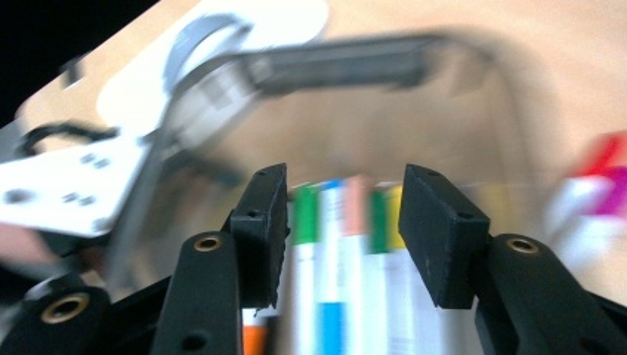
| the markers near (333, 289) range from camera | 210 mm |
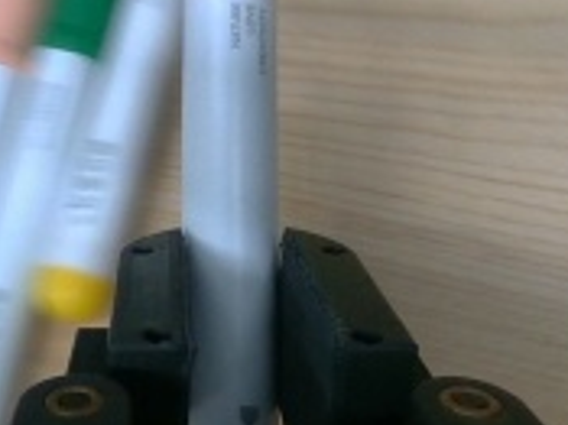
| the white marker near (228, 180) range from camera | 98 mm |
